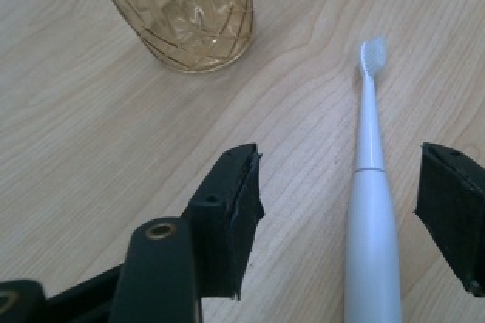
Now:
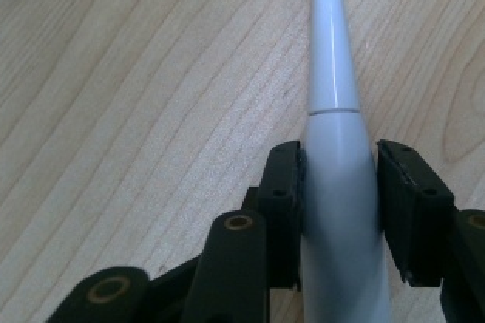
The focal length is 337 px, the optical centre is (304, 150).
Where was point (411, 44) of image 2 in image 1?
[413, 137]
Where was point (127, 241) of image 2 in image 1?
hidden
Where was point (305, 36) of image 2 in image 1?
[348, 129]
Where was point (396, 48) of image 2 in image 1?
[403, 139]
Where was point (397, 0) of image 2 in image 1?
[404, 112]
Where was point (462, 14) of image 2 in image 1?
[443, 122]
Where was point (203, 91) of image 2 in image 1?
[286, 158]
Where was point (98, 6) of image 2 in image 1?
[230, 107]
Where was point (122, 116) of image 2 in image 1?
hidden
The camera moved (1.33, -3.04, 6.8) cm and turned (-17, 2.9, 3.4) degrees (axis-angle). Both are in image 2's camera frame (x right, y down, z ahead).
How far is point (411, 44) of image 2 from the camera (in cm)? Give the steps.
Same point in image 1: (413, 137)
Lens distortion: small
Corrected for the turn = (413, 137) rotated by (17, -2.9, -3.4) degrees = (396, 27)
Disparity in y = 27 - 44 = -17 px
Pixels from centre = 27 - 150 = -123 px
Depth = (focal length * move down - pixels from centre * move ahead) / disparity = (337 * (-3.04) - (-123) * 6.8) / (-17) = (-1024.48 - (-836.4)) / (-17) = -188.08 / (-17) = 11.1 cm
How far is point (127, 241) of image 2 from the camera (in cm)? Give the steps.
Same point in image 1: hidden, so can't triangulate
Estimated depth: about 10.9 cm
